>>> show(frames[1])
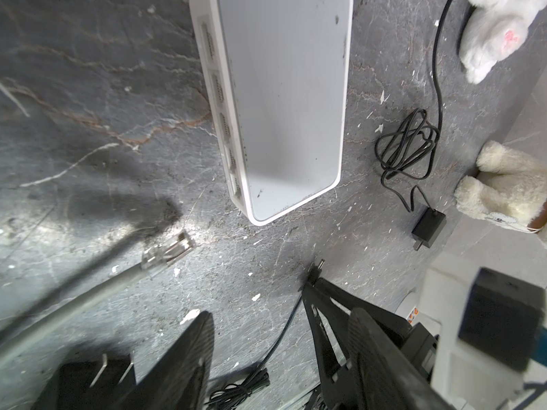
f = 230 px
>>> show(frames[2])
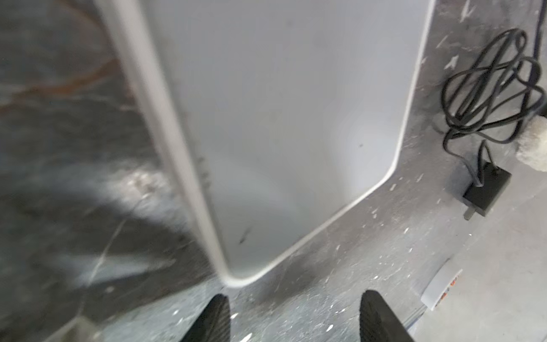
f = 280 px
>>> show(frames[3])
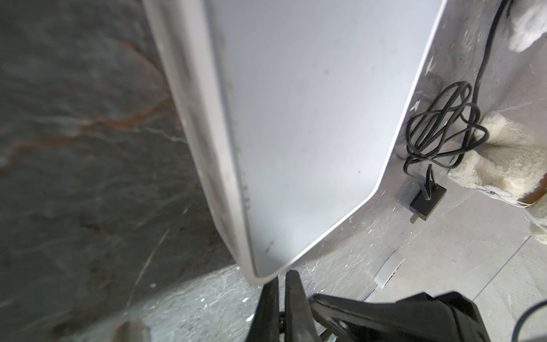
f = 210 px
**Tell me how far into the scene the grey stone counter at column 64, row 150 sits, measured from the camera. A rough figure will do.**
Roughly 4 cm

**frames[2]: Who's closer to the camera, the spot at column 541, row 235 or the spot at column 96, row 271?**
The spot at column 96, row 271

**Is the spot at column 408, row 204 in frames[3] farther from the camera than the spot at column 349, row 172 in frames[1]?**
Yes

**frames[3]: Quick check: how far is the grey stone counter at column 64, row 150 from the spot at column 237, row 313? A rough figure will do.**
Roughly 12 cm

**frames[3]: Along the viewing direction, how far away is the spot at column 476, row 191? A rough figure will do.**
Roughly 51 cm

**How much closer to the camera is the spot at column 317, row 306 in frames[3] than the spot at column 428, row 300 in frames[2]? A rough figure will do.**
38 cm

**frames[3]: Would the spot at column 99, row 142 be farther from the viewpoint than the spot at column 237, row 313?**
No

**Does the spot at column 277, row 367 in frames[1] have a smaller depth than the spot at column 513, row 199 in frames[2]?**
Yes

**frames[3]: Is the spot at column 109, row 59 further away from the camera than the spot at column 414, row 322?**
No

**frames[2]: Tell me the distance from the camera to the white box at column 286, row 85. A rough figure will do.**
Roughly 5 cm

